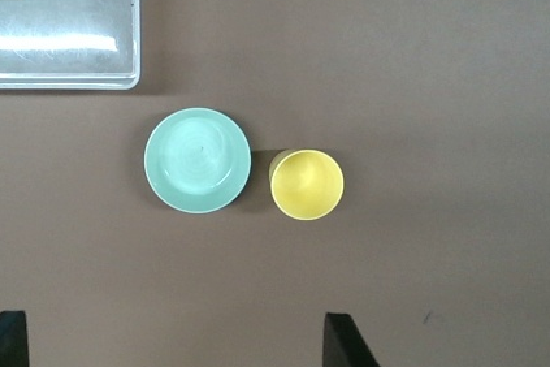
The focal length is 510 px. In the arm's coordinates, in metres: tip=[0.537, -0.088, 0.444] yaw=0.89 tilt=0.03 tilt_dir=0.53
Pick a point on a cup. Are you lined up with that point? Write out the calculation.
Cup: pixel (304, 176)
Going straight down, the gripper lands at: (187, 168)
Error right in the image ≈ 0.134 m
Error up in the image ≈ -0.008 m
Image right, in the arm's axes = (cos(yaw), sin(yaw)) = (cos(0.89), sin(0.89)) = (0.629, 0.777)
Image up, in the arm's axes = (-sin(yaw), cos(yaw)) = (-0.777, 0.629)
Move = error right × image right + error up × image up = 0.134 × (0.629, 0.777) + (-0.008) × (-0.777, 0.629) = (0.091, 0.099) m
Goal = tip + move = (0.537, -0.088) + (0.091, 0.099) = (0.628, 0.011) m
Length of the move = √(0.091² + 0.099²) = 0.134 m
Lined up (within 0.02 m)? 0.134 ≥ 0.02, so no
